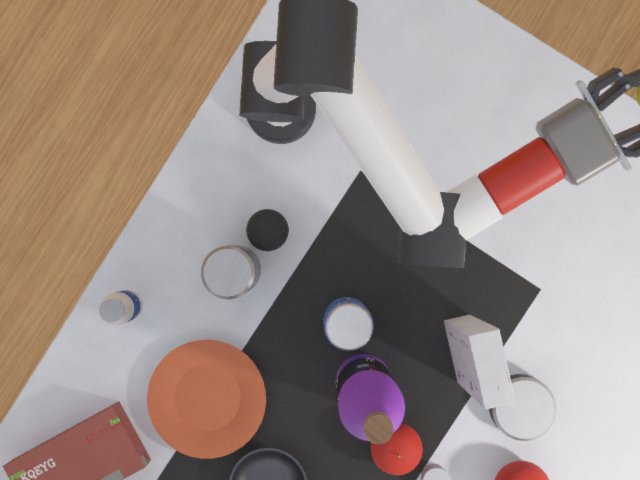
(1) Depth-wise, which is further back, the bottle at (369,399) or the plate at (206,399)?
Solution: The plate.
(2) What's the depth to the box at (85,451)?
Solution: Approx. 113.5 cm.
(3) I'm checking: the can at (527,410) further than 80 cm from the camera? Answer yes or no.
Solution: Yes.
